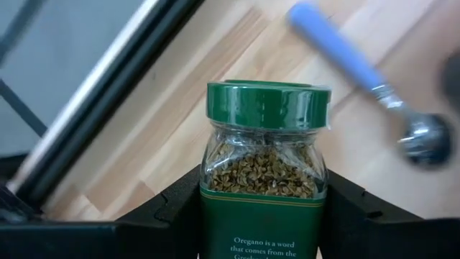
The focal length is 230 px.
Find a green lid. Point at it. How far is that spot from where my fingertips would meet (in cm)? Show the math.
Where the fingertips would meet: at (253, 172), depth ≈ 11.0 cm
Green lid: at (267, 104), depth ≈ 6.6 cm
Forward = object depth - fingertip depth = 6.6 - 11.0 = -4.4 cm
Right of the fingertips ≈ 0.0 cm
Down from the fingertips ≈ -2.7 cm
Distance = √(forward² + right² + down²) = √((-4.4)² + 0.0² + (-2.7)²) = 5.2 cm
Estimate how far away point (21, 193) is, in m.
0.22
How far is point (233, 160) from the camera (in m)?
0.07
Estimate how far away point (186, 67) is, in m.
0.20
